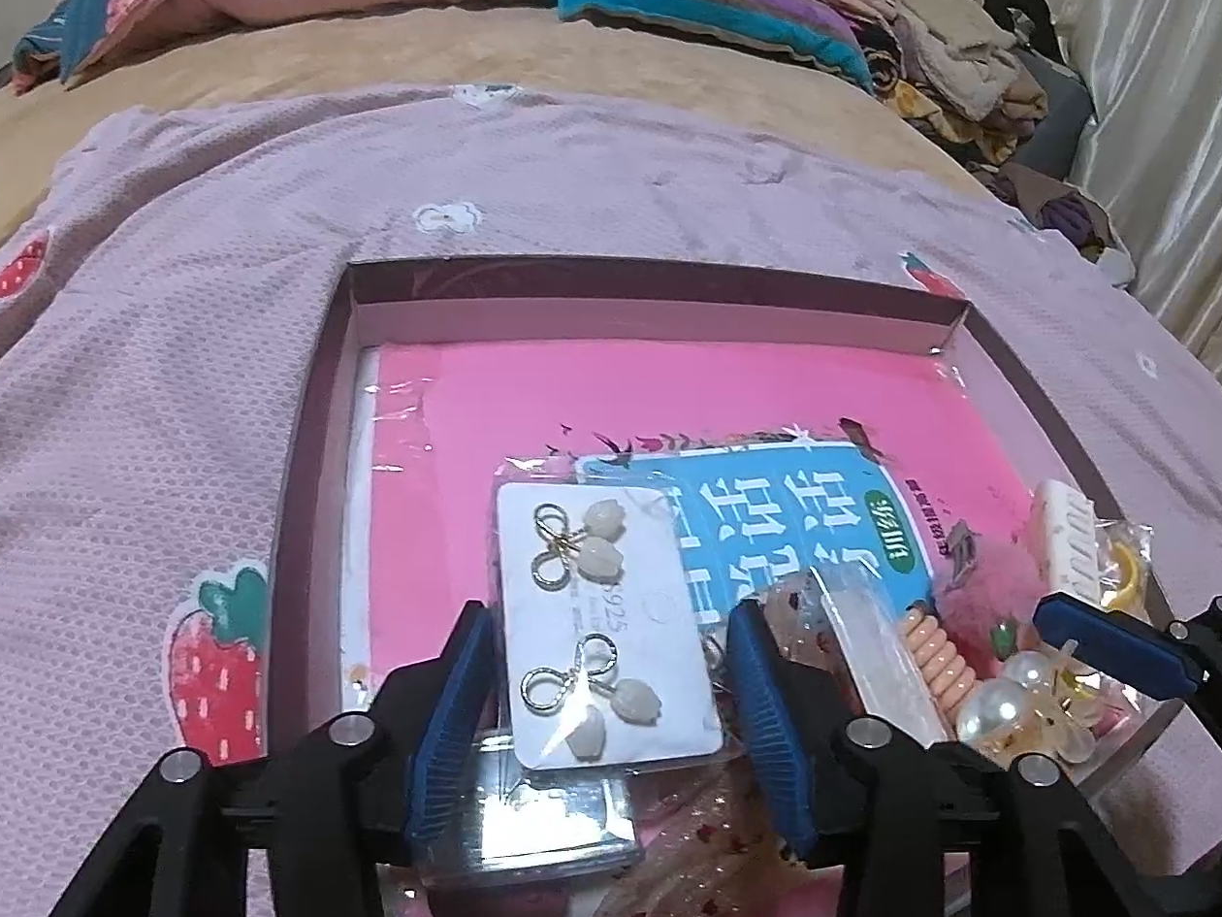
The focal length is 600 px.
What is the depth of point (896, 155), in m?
0.577
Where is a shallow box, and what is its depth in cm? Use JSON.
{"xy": [948, 312], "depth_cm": 27.1}
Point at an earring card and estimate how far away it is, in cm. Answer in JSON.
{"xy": [609, 623], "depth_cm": 11.3}
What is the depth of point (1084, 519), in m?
0.174
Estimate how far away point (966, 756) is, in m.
0.073
